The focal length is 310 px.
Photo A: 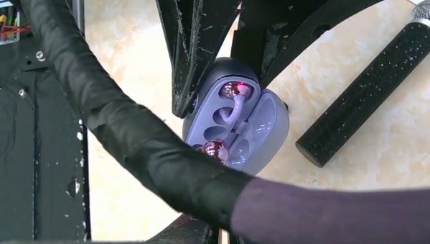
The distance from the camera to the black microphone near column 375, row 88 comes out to 31.6 cm.
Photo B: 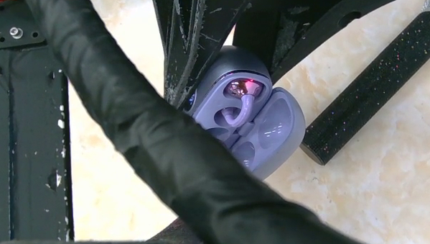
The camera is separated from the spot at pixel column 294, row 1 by 12.4 cm.
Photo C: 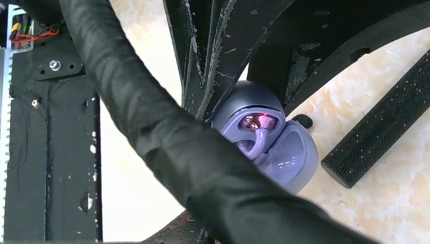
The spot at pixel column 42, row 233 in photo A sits 37.1 cm from the camera.
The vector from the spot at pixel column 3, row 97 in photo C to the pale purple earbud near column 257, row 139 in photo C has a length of 41.4 cm.
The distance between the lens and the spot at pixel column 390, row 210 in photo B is 30.2 cm.
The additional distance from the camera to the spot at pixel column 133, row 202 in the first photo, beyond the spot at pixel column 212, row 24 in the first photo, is 23.3 cm.
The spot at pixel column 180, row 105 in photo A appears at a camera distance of 17.3 cm.
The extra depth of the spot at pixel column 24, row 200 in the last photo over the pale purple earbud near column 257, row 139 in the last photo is 24.7 cm.
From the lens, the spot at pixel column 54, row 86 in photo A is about 42.0 cm away.
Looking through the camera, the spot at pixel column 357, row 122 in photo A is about 31.6 cm away.
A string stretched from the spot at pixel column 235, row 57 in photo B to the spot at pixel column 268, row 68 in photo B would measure 2.0 cm.
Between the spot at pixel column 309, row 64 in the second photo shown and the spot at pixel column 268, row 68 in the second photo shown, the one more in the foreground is the spot at pixel column 268, row 68 in the second photo shown.
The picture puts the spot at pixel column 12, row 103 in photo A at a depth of 41.7 cm.
